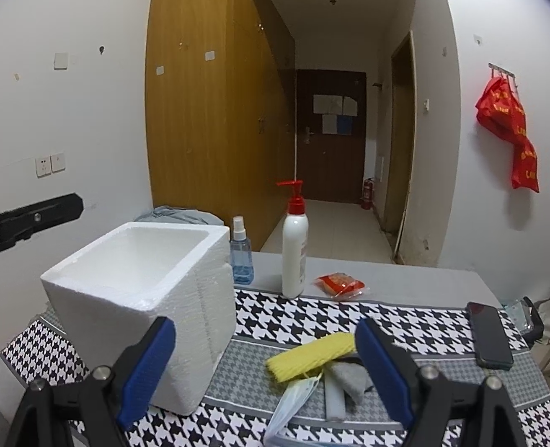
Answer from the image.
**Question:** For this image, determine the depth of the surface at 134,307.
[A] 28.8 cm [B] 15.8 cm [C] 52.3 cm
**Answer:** B

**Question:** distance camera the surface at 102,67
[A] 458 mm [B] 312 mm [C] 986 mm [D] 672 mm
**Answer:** C

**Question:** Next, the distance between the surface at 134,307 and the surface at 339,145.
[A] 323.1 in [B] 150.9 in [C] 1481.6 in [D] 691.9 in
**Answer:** B

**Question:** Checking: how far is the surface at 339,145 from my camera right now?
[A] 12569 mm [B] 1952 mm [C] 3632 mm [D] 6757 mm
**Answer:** C

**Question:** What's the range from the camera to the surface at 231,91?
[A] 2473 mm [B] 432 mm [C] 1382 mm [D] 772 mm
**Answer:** C

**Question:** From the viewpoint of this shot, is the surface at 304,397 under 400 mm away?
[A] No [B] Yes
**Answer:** B

